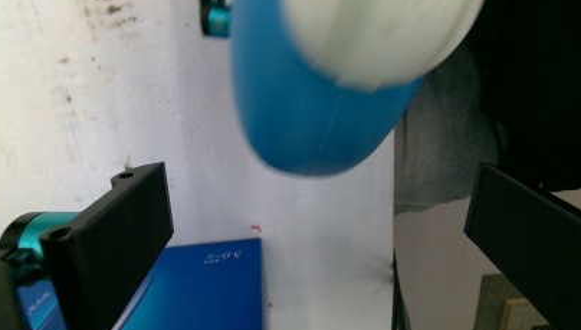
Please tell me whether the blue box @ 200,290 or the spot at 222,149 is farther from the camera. the spot at 222,149
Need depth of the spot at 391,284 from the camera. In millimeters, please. 354 mm
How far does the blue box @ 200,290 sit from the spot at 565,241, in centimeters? 23.6 cm
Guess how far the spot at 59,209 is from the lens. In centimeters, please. 29.5 cm
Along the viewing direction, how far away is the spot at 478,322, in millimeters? 1296 mm
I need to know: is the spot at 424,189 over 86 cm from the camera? no
